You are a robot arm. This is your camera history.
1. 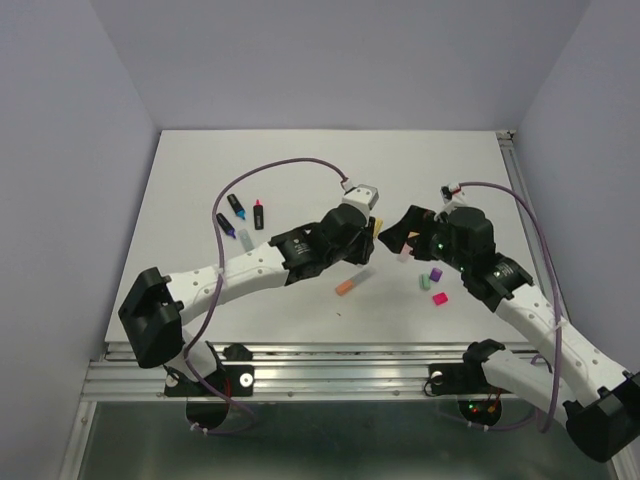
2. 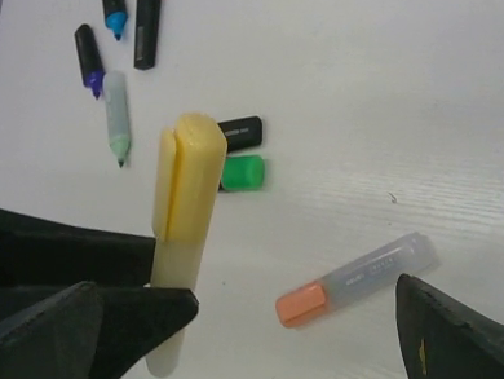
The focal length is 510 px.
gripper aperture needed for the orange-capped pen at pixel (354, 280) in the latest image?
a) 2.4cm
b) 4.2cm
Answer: a
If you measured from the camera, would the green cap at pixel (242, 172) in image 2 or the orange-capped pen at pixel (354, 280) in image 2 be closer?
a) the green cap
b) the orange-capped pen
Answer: b
